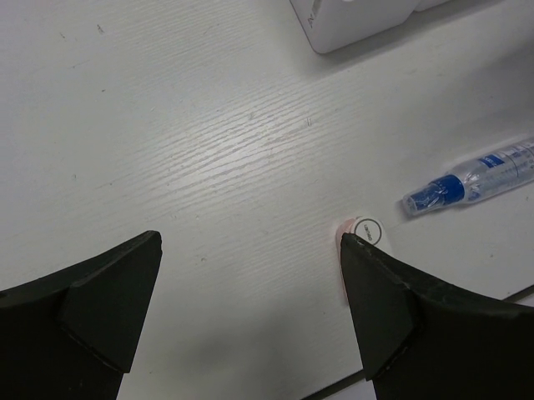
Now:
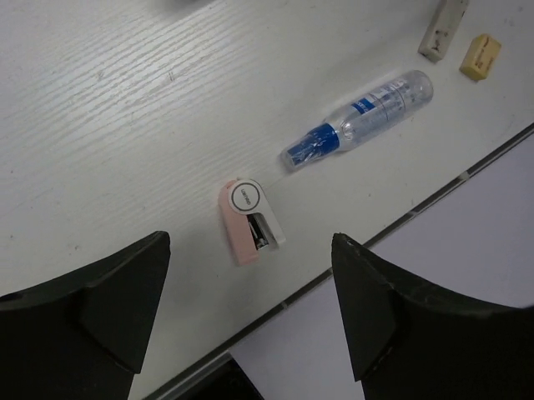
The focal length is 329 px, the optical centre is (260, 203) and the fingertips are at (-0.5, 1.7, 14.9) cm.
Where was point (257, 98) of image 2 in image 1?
[382, 147]
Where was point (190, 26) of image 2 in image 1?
[330, 83]
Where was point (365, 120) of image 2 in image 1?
[491, 178]
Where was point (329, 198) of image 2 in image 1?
[448, 251]
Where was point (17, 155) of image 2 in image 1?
[176, 172]
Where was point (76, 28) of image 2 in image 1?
[241, 79]
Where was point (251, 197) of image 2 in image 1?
[373, 234]
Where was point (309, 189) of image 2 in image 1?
[428, 239]
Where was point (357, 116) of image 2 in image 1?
[485, 170]
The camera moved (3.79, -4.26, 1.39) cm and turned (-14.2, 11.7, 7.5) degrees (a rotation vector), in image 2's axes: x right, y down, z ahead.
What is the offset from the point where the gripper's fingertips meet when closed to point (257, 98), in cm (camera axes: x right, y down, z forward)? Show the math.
Same point in image 1: (382, 147)
Lens distortion: small
With the camera's turn undone = (382, 147) rotated by (14.2, -11.7, -7.5) degrees = (303, 51)
Parallax in y = 51 - 98 = -47 px
Pixels from centre = 51 - 203 = -152 px
Depth = (focal length * move down - pixels from centre * move ahead) / parallax = (329 * (-4.26) - (-152) * 1.39) / (-47) = (-1401.54 - (-211.28)) / (-47) = -1190.26 / (-47) = 25.3 cm
Right of the camera = (x - centre x) * depth / focal length = (257 - 260) * 25.3 / 329 = -0.2 cm
Down from the camera = (y - centre y) * depth / focal length = (98 - 203) * 25.3 / 329 = -8.1 cm
Offset = (right, down, depth) - fingertips = (-0.2, -8.1, 25.3) - (-0.5, 1.7, 14.9) = (0.3, -9.8, 10.4) cm
Is that point where the fingertips would close? no
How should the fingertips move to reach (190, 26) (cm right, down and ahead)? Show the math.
Same point in image 1: (330, 83)
Lens distortion: small
With the camera's turn undone = (330, 83) rotated by (14.2, -11.7, -7.5) degrees = (243, -22)
Parallax in x = 243 - 190 = 53 px
Pixels from centre = 243 - 260 = -17 px
Depth = (focal length * move right - pixels from centre * move ahead) / parallax = (329 * 3.79 - (-17) * 1.39) / 53 = (1246.91 - (-23.63)) / 53 = 1270.54 / 53 = 24.0 cm
Right of the camera: about -5.2 cm
Down from the camera: about -13.1 cm
Offset = (right, down, depth) - fingertips = (-5.2, -13.1, 24.0) - (-0.5, 1.7, 14.9) = (-4.7, -14.8, 9.1) cm
Is that point where the fingertips would close? no
